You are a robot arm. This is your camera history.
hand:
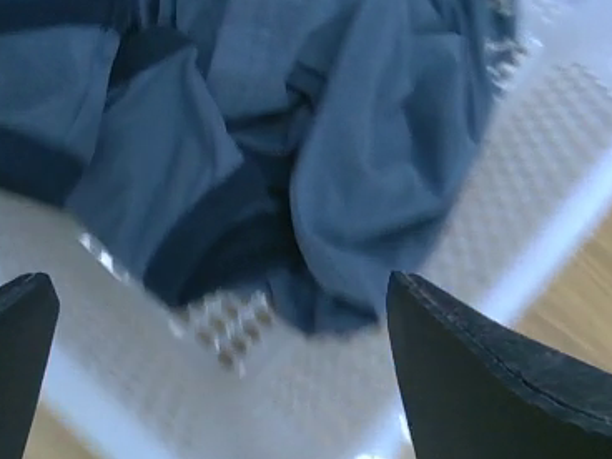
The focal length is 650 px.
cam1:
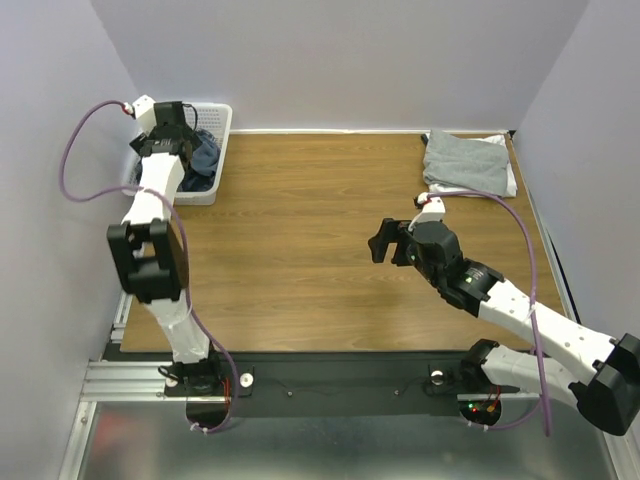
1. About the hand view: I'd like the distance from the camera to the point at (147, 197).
The z-distance from the camera to the point at (147, 197) is 10.2 inches.
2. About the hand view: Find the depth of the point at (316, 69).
The image puts the point at (316, 69) at a depth of 11.4 inches.
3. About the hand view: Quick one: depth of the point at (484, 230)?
The point at (484, 230) is at a depth of 11.8 inches.
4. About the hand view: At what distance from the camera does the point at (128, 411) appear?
The point at (128, 411) appears at a camera distance of 9.1 inches.
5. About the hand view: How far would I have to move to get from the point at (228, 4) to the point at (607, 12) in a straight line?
The distance separating the point at (228, 4) and the point at (607, 12) is roughly 7.8 inches.
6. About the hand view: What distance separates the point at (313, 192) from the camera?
The z-distance from the camera to the point at (313, 192) is 10.8 inches.
